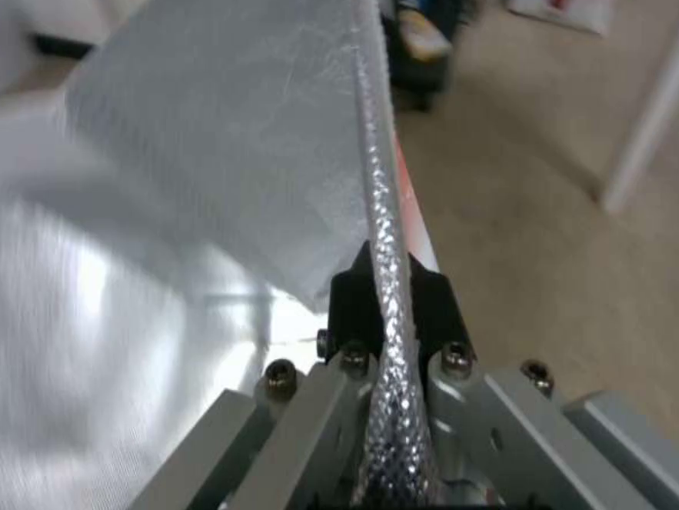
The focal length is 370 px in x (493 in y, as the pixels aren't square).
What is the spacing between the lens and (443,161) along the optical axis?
2.884ft

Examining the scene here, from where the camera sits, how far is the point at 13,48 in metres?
1.146

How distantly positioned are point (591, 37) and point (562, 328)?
36.29 inches

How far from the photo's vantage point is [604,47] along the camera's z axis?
111.7 centimetres

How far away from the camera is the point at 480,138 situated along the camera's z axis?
91.7 cm

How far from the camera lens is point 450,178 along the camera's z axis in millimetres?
849

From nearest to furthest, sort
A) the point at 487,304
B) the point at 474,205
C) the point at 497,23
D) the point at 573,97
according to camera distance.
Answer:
the point at 487,304 → the point at 474,205 → the point at 573,97 → the point at 497,23

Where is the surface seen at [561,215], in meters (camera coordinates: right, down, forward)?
(0.466, -0.062, 0.761)

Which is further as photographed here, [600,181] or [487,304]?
[600,181]

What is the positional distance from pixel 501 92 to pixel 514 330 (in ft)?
2.010

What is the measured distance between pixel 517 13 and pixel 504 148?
604 millimetres

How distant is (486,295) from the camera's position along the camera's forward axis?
663mm

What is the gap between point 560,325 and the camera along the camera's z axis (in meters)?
0.618

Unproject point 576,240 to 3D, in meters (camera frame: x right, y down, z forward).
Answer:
(0.470, -0.022, 0.720)

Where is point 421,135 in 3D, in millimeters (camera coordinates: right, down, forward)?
(209, -226, 936)

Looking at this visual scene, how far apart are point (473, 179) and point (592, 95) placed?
0.463 metres

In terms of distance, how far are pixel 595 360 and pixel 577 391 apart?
0.060 m

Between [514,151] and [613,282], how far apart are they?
13.06 inches

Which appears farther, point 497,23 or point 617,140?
point 497,23

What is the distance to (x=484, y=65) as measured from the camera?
1.093 metres

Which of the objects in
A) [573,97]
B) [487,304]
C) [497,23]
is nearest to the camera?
[487,304]

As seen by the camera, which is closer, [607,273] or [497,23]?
[607,273]

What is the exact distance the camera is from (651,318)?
2.011ft
